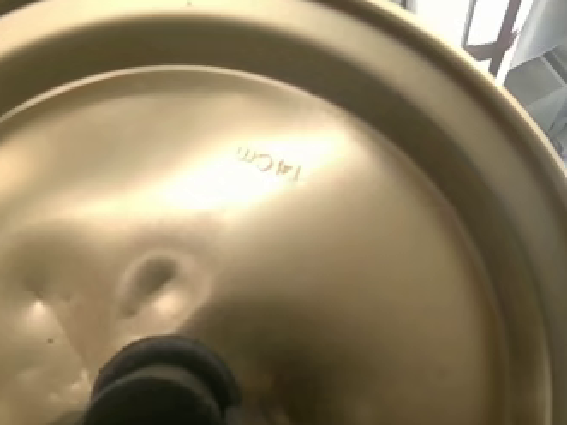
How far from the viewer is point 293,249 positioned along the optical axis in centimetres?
14.3

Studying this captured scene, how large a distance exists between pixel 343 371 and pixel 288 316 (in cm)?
1.7

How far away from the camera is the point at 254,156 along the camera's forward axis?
14.5 centimetres

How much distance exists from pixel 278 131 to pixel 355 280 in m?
0.036

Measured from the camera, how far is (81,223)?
14.2 cm

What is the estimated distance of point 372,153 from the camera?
0.146m

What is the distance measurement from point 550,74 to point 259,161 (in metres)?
1.911

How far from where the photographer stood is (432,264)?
0.144 m

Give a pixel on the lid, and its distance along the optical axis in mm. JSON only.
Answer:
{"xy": [355, 257], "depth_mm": 143}

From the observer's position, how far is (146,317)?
0.141 metres

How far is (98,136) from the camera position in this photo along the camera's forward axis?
144 millimetres

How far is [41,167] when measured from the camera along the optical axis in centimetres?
14.3

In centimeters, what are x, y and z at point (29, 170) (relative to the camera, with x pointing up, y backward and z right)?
(0.9, -14.3, -5.5)

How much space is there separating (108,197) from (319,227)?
0.046 m

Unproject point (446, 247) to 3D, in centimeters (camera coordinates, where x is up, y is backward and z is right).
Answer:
(-0.8, -14.5, 3.5)
